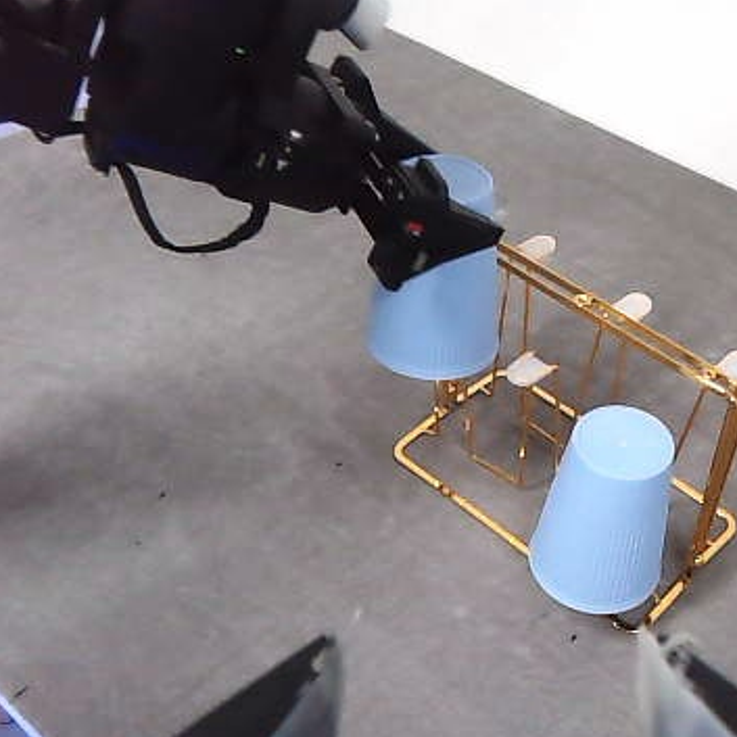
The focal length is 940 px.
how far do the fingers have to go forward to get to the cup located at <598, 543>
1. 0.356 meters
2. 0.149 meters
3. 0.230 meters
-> 1.
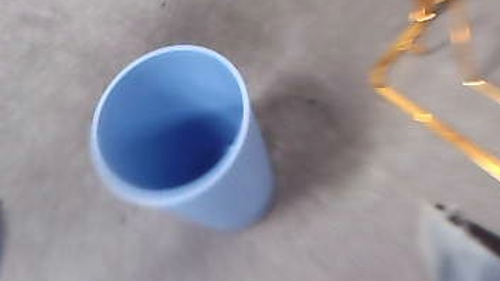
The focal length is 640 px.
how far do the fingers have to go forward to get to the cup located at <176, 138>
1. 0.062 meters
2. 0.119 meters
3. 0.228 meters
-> 3.
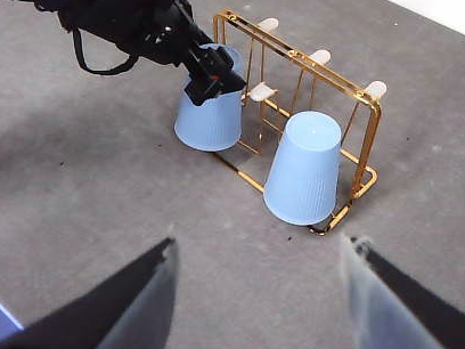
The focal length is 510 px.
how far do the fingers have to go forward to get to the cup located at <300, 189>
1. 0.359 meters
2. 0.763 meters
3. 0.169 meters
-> 1.
